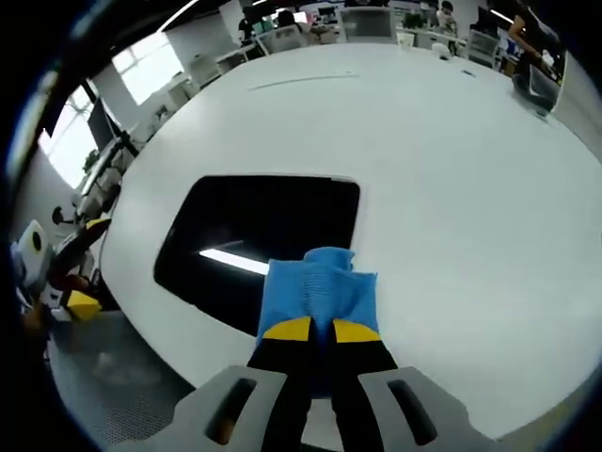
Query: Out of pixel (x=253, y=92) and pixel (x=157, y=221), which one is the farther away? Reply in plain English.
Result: Pixel (x=253, y=92).
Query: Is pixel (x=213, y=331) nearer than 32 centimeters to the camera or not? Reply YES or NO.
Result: YES
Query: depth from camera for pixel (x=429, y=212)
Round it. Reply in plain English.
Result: 16 centimeters.
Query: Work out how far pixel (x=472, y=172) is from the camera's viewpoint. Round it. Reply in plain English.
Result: The camera is 17 centimeters from pixel (x=472, y=172).
